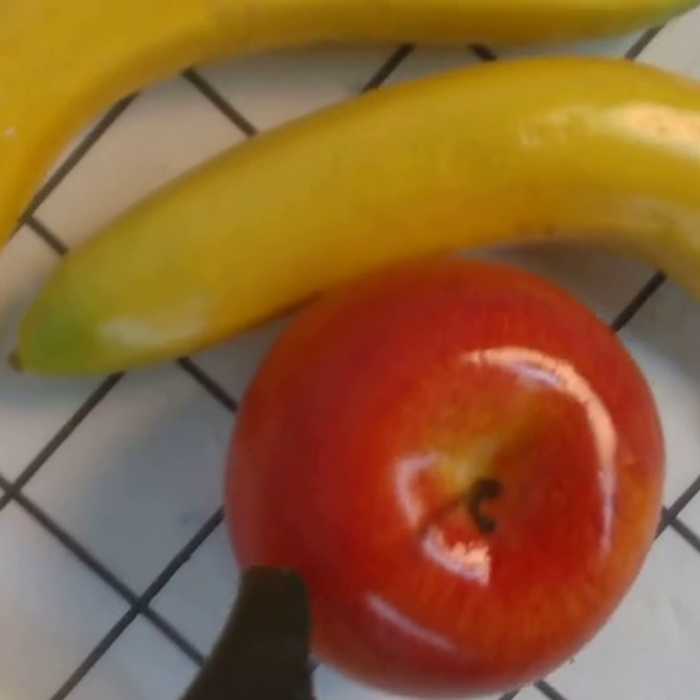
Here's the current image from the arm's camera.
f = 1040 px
(1) How broad is the red apple at x=447, y=449 (millimetres)?
Solution: 66
(2) what is distance of the red apple at x=447, y=449 to the camera
[millimetres]
Solution: 155
(3) Where along the depth axis is the banana at x=6, y=76, counting from the camera (millimetres)?
Solution: 201
